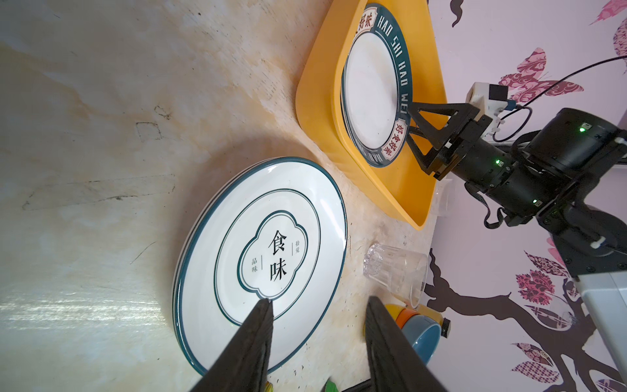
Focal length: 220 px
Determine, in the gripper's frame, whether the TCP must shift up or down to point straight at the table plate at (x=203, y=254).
It's down in the gripper's frame.
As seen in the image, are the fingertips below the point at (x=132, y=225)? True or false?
True.
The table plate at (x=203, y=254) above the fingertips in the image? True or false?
True.
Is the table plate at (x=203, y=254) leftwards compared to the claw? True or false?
true
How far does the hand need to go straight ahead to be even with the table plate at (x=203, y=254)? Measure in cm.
6.5 centimeters in the pointing direction.
